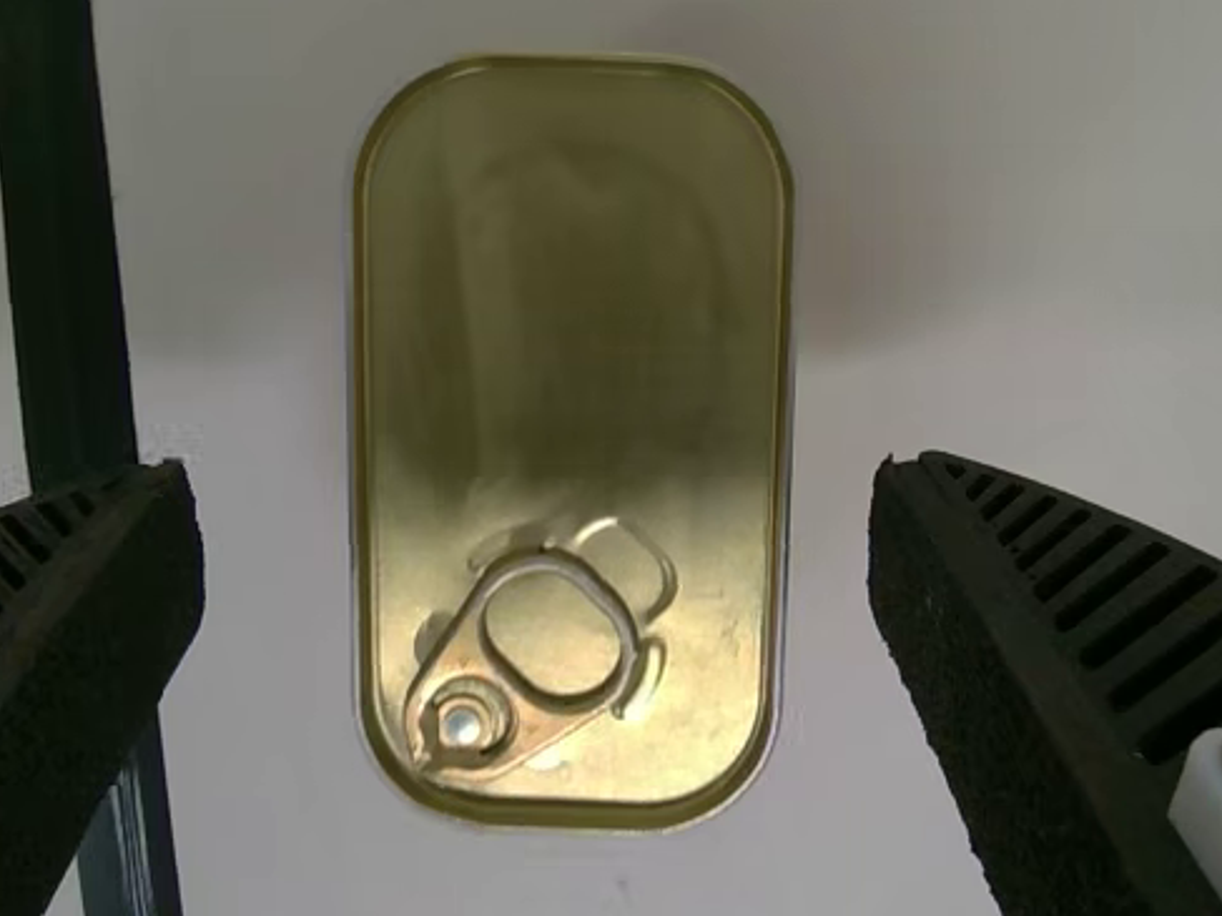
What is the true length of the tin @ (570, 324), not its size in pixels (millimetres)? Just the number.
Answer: 99
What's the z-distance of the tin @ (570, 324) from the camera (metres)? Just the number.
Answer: 0.123
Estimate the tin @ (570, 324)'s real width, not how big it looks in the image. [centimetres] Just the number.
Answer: 5.6
